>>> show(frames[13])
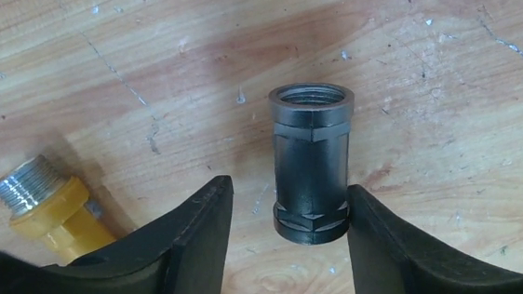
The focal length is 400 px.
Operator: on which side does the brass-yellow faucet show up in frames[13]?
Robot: left
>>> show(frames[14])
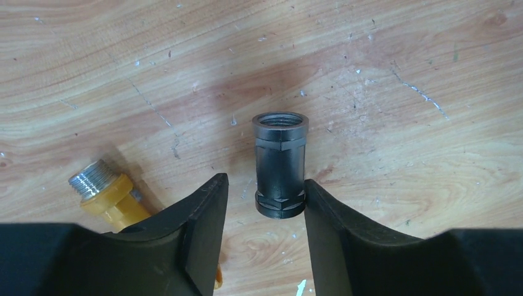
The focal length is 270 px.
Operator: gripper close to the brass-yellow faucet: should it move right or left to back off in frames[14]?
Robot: right
